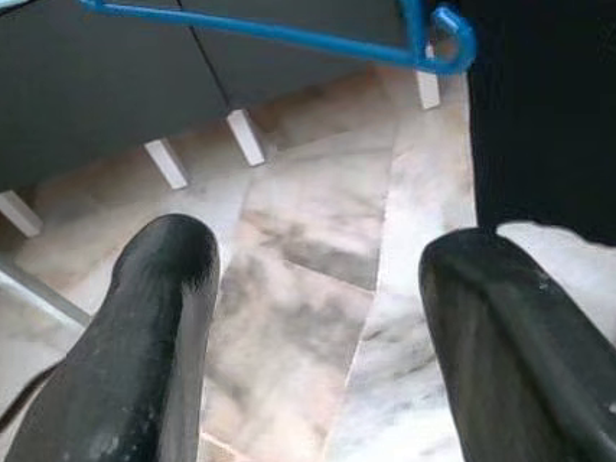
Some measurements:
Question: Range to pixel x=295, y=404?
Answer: About 90.3cm

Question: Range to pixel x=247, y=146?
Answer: About 123.0cm

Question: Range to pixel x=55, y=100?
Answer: About 98.8cm

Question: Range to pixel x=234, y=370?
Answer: About 96.8cm

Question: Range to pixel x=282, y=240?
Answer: About 111.5cm

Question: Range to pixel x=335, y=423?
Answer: About 86.7cm

